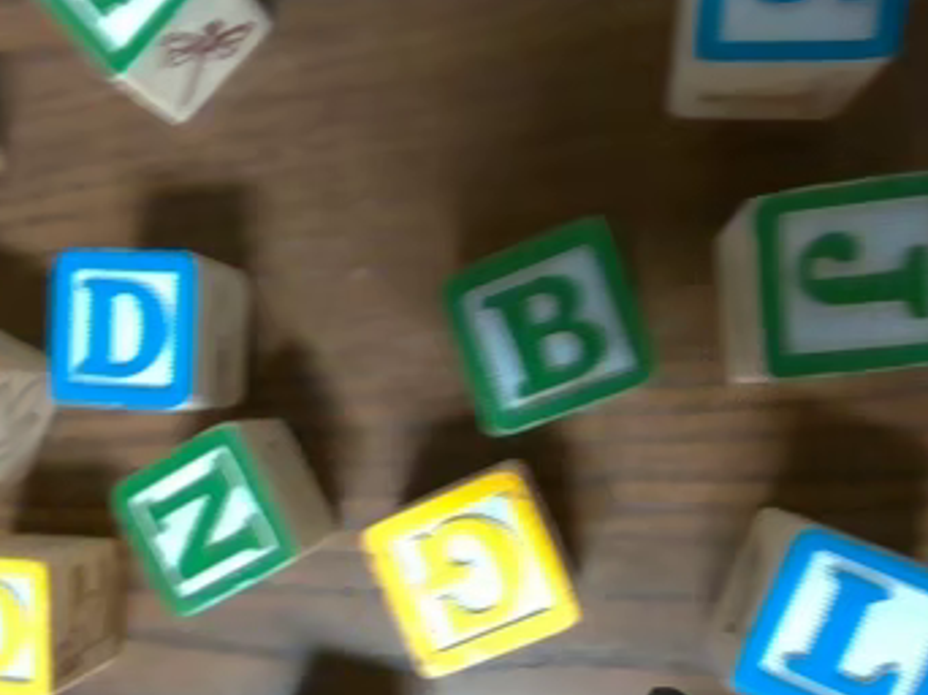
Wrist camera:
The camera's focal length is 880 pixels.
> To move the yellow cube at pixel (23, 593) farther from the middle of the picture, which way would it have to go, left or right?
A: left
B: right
A
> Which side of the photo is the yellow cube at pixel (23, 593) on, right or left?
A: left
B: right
A
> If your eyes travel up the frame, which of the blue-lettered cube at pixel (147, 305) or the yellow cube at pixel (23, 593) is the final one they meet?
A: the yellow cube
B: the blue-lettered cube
B
